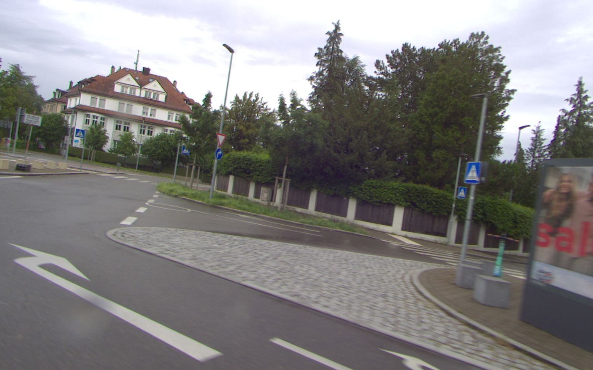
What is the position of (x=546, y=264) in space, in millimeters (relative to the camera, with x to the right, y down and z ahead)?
(3799, 1157, 5691)

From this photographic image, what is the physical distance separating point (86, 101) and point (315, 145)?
6029 centimetres

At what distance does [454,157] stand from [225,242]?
20850mm

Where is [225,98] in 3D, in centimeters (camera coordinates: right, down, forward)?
(-377, -447, 2106)

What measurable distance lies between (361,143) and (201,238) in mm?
13087

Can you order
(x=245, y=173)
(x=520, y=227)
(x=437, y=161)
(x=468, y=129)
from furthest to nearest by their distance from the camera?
(x=245, y=173)
(x=520, y=227)
(x=468, y=129)
(x=437, y=161)

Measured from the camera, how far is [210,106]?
1026 inches

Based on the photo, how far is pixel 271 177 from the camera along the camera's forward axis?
27167 millimetres

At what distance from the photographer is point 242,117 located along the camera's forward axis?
35401 millimetres

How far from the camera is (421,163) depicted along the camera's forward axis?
2296cm

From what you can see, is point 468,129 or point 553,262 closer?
point 553,262

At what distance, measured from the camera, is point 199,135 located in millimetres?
25769

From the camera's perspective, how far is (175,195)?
71.6ft

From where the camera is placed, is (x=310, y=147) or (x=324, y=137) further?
(x=324, y=137)

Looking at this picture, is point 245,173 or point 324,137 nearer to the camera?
point 324,137

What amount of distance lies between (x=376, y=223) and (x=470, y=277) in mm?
13957

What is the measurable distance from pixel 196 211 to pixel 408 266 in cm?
952

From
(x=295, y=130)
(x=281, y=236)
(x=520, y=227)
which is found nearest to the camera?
(x=281, y=236)

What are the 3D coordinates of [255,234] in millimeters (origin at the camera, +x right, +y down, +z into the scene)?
(-1345, 1559, 12789)

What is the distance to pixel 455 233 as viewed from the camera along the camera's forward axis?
21628 millimetres

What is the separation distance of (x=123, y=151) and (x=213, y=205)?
163 feet

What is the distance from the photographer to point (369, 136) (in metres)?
22.3

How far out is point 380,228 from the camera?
21.8m
